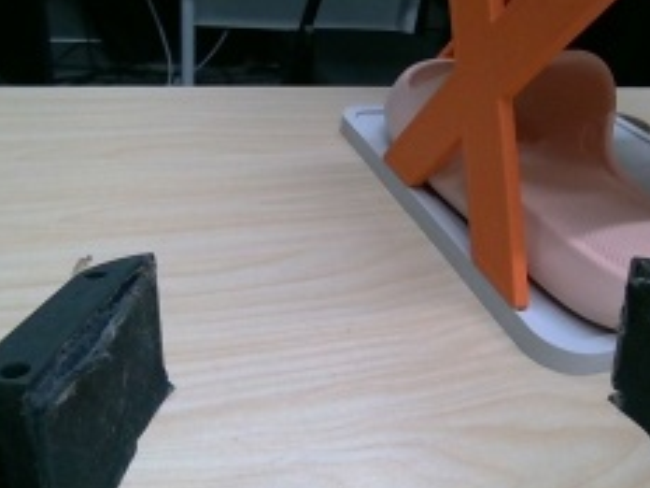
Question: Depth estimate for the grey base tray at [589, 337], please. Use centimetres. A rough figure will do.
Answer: about 25 cm

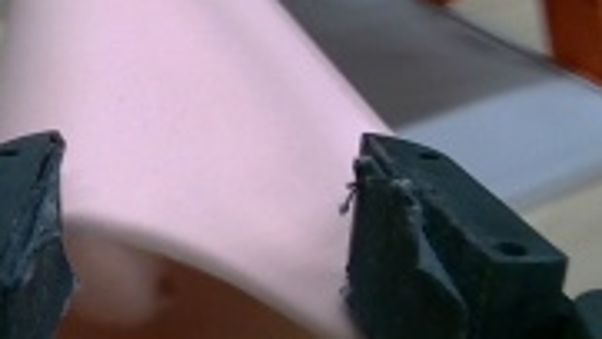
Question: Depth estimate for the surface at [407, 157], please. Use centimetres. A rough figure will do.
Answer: about 10 cm

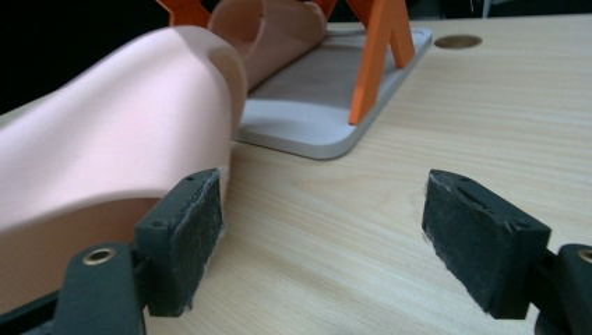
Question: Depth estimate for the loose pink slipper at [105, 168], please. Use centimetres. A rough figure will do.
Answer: about 13 cm

